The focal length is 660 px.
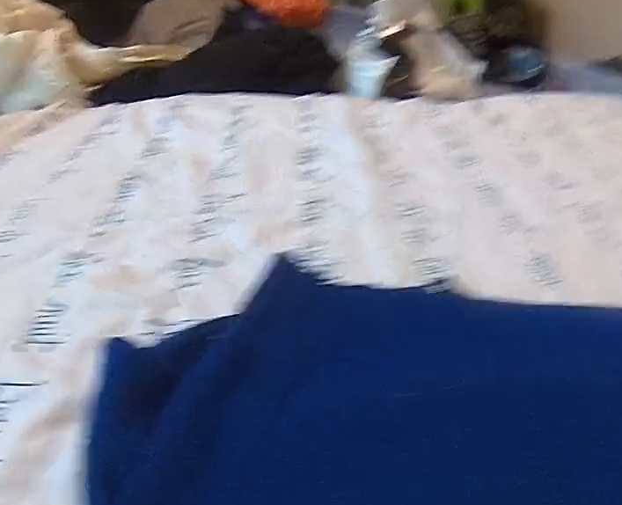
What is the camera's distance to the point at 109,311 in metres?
0.304

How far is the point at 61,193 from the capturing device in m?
0.437

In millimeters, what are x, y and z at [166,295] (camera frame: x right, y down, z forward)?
(-71, 19, 317)

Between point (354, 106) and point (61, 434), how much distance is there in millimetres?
505

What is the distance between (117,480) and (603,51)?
2.664 metres

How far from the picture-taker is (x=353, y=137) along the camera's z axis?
1.816 ft

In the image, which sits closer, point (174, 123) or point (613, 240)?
point (613, 240)

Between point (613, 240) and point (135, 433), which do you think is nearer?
point (135, 433)

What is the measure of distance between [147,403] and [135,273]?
0.124 metres

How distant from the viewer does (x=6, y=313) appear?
0.300 m

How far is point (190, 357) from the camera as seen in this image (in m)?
0.252

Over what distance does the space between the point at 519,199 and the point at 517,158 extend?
0.098m

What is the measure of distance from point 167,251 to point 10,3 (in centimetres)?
51.4

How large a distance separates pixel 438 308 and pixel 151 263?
153mm

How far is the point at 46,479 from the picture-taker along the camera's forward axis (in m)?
0.206

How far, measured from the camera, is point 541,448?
0.216 meters

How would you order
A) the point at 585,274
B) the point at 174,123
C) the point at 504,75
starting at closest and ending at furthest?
the point at 585,274, the point at 174,123, the point at 504,75

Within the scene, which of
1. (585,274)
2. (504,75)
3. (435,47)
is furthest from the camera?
(504,75)

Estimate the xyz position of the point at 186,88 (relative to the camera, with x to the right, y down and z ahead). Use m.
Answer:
(-0.137, -0.184, 0.704)

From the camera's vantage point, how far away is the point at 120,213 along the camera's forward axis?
407 mm

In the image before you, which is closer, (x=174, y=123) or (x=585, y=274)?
(x=585, y=274)

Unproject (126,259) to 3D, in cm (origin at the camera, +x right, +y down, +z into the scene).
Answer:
(-10.1, 0.1, 35.2)

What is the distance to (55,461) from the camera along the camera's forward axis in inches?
8.43
